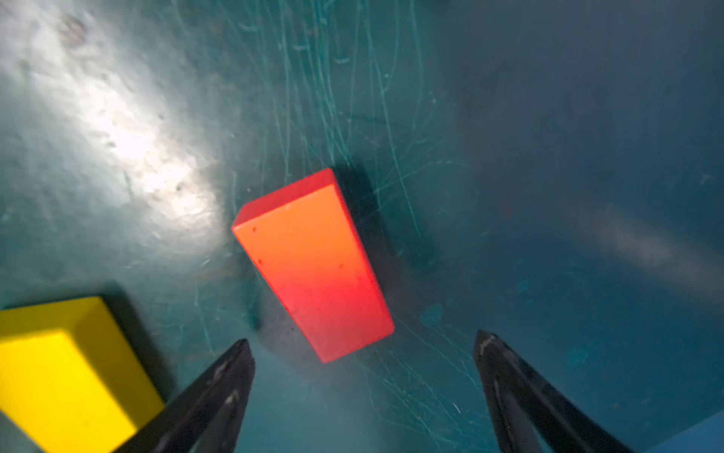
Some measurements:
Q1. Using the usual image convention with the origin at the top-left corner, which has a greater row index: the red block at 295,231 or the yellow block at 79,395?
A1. The yellow block.

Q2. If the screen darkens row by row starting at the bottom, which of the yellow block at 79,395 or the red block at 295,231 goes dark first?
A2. The yellow block.

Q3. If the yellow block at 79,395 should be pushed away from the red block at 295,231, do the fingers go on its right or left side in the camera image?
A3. Right.

